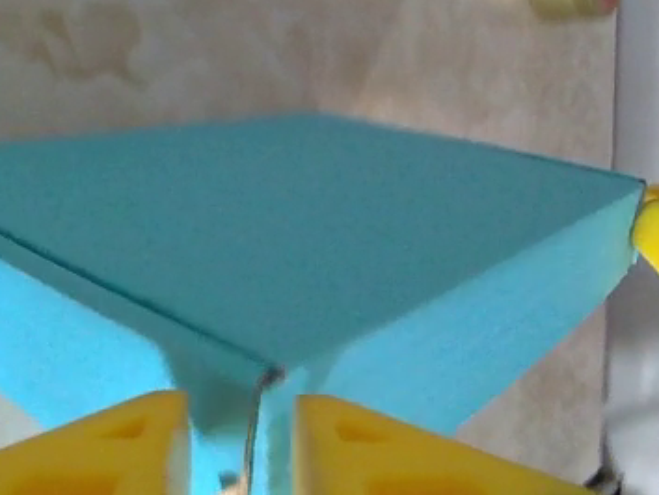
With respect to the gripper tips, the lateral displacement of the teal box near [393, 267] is 28 millimetres to the right.
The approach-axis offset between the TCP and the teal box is 45 millimetres.
